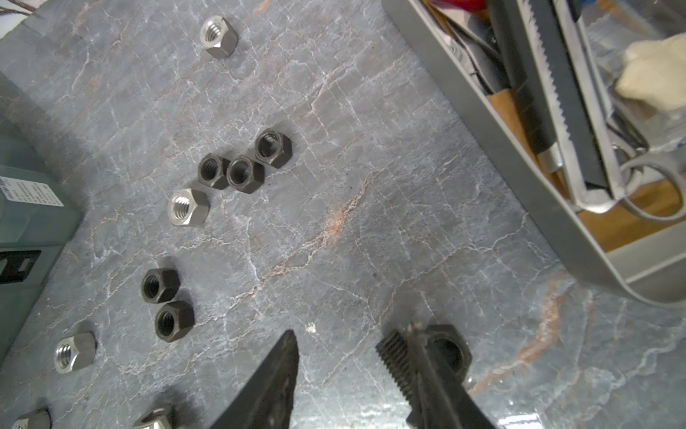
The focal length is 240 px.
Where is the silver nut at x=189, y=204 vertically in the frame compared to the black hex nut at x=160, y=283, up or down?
up

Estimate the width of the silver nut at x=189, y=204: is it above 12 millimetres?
yes

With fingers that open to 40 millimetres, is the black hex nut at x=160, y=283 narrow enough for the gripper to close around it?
yes

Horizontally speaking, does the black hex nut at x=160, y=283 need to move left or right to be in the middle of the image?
right

